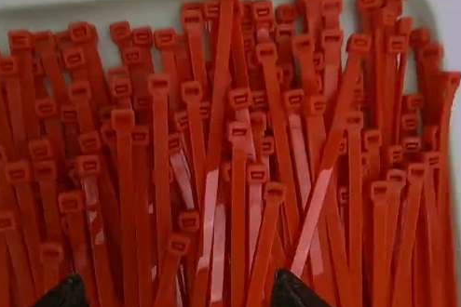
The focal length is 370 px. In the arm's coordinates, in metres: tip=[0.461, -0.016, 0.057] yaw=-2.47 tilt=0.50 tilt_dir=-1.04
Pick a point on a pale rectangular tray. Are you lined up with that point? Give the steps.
Pale rectangular tray: at (12, 16)
Going straight down, the gripper lands at: (168, 246)
Error right in the picture: about -0.068 m
Error up in the picture: about 0.100 m
Picture right, in the arm's axes = (cos(yaw), sin(yaw)) = (cos(-2.47), sin(-2.47)) = (-0.783, -0.622)
Picture up, in the arm's axes = (-sin(yaw), cos(yaw)) = (0.622, -0.783)
Move = error right * picture right + error up * picture up = -0.068 * (-0.783, -0.622) + 0.100 * (0.622, -0.783) = (0.115, -0.036) m
Target = tip + move = (0.461, -0.016) + (0.115, -0.036) = (0.576, -0.052) m
Distance to move = sqrt(0.115^2 + (-0.036)^2) = 0.121 m
Lined up (within 0.02 m)? 0.121 >= 0.02, so no
